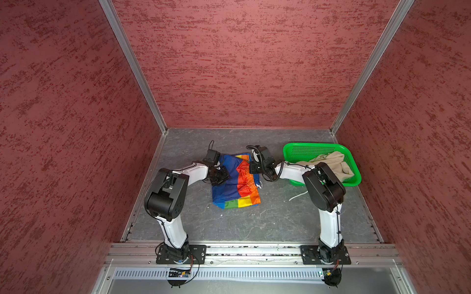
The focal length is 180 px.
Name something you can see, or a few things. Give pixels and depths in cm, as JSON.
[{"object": "white perforated vent strip", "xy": [218, 274], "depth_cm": 71.3}, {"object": "aluminium front rail", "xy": [118, 253], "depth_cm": 77.2}]
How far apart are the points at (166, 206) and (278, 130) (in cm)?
93.3
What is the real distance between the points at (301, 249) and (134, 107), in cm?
106.5
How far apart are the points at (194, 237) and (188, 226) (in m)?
0.059
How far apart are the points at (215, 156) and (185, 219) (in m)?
0.340
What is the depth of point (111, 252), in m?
0.765
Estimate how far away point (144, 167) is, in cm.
103.8
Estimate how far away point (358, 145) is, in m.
1.032
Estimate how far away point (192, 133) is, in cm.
121.0
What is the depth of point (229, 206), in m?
0.861
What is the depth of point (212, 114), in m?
1.178
